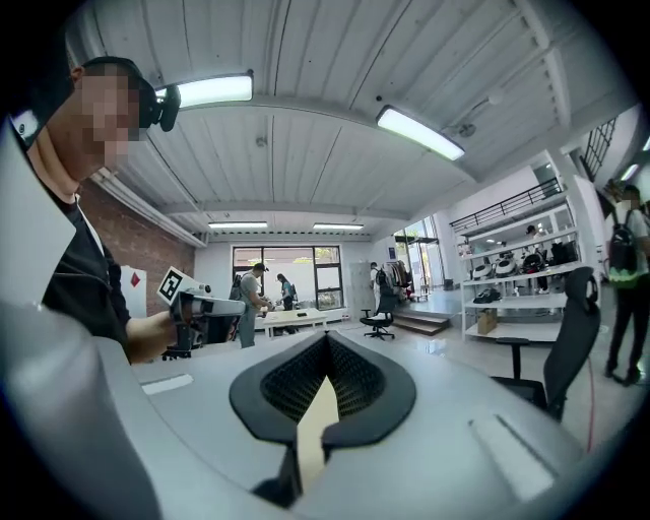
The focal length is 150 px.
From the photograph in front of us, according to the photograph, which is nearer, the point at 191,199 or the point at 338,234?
the point at 191,199

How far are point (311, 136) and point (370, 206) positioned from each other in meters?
2.15

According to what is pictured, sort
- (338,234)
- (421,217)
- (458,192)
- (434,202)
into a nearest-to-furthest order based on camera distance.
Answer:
(458,192) → (434,202) → (421,217) → (338,234)

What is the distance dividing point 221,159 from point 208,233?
313.8cm

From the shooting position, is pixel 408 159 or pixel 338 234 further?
pixel 338 234

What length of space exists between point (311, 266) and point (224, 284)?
270.7 cm

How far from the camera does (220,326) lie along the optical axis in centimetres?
25.7

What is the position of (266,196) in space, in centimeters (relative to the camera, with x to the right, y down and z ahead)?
(-110.1, -103.9, 259.2)

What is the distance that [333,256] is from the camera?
5262mm

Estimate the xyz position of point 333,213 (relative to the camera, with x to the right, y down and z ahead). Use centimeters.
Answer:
(13.3, -81.9, 308.9)

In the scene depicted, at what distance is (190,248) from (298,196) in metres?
3.52

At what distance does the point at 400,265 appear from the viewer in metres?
5.26

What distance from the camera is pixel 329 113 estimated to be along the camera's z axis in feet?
3.51

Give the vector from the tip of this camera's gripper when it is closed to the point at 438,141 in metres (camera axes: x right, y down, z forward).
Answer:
(1.130, -1.186, 1.034)

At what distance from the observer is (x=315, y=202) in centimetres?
300.4

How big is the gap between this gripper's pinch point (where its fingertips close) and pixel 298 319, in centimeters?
236.6

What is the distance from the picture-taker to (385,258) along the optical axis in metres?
5.62

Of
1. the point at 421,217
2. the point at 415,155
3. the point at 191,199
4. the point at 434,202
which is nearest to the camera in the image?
the point at 415,155

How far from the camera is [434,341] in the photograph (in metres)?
2.21

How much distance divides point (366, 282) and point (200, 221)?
4895 mm

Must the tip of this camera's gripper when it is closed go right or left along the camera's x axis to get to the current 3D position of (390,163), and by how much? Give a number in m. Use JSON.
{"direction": "right", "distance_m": 0.936}

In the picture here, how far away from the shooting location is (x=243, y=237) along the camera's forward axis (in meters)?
4.22

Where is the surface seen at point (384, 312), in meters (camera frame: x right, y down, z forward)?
(1.105, 1.135, 2.757)

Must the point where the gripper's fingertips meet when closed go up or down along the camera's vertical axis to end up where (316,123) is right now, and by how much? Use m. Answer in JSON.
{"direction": "up", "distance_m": 1.428}

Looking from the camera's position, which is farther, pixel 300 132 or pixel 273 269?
pixel 273 269

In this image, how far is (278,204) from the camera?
9.128ft

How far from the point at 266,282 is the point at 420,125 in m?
4.81
